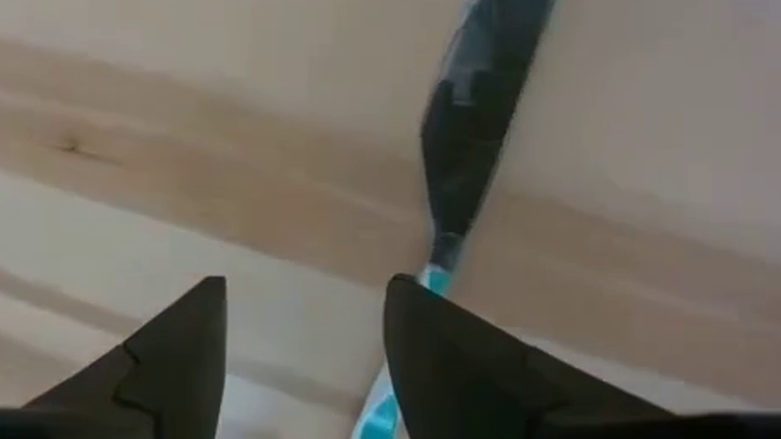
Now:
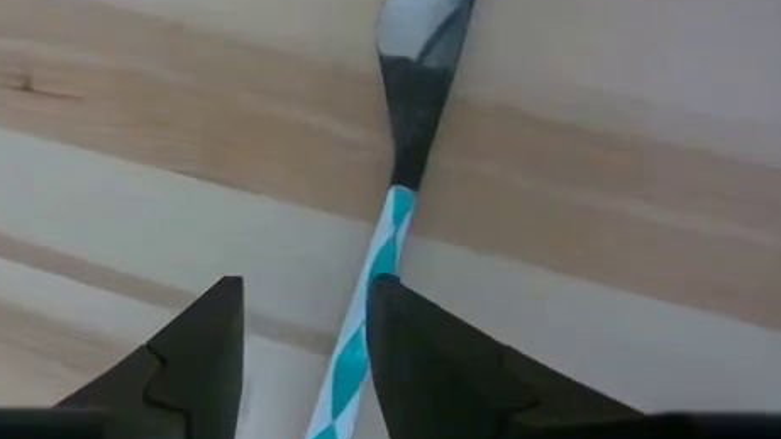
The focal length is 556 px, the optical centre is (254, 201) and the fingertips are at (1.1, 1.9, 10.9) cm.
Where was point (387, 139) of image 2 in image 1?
[426, 219]
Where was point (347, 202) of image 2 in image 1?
[381, 275]
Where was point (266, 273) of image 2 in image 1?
[295, 336]
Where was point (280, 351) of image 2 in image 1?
[304, 409]
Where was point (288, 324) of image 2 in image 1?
[313, 383]
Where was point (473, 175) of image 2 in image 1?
[504, 255]
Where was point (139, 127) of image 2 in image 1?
[182, 194]
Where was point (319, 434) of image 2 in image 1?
out of view
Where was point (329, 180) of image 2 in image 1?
[366, 254]
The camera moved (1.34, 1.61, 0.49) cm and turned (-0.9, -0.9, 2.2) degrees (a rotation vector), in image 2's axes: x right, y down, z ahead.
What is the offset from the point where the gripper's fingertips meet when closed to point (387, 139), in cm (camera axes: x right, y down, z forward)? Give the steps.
Match in image 1: (426, 219)
Lens distortion: small
Without the rotation = (426, 219) rotated by (0.9, 0.9, -2.2) degrees = (436, 204)
Disparity in y = 204 - 139 = 65 px
Pixels from centre = 204 - 201 = 3 px
Depth = (focal length * move down - pixels from centre * move ahead) / disparity = (556 * 1.61 - 3 * 0.49) / 65 = (895.16 - 1.47) / 65 = 893.69 / 65 = 13.7 cm
Right of the camera = (x - centre x) * depth / focal length = (387 - 254) * 13.7 / 556 = 3.3 cm
Down from the camera = (y - centre y) * depth / focal length = (139 - 201) * 13.7 / 556 = -1.5 cm
From the fingertips = (right, down, depth) - fingertips = (3.3, -1.5, 13.7) - (1.1, 1.9, 10.9) = (2.2, -3.4, 2.8) cm
Would the fingertips close on that exact spot? no
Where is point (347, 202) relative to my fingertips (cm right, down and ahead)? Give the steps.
Match in image 1: (381, 275)
Lens distortion: small
Without the rotation = (381, 275) rotated by (0.9, 0.9, -2.2) degrees = (393, 261)
Disparity in y = 261 - 202 = 59 px
Pixels from centre = 261 - 201 = 60 px
Depth = (focal length * move down - pixels from centre * move ahead) / disparity = (556 * 1.61 - 60 * 0.49) / 59 = (895.16 - 29.4) / 59 = 865.76 / 59 = 14.7 cm
Right of the camera = (x - centre x) * depth / focal length = (347 - 254) * 14.7 / 556 = 2.5 cm
Down from the camera = (y - centre y) * depth / focal length = (202 - 201) * 14.7 / 556 = 0.0 cm
From the fingertips = (right, down, depth) - fingertips = (2.5, 0.0, 14.7) - (1.1, 1.9, 10.9) = (1.4, -1.9, 3.8) cm
Would the fingertips close on that exact spot? no
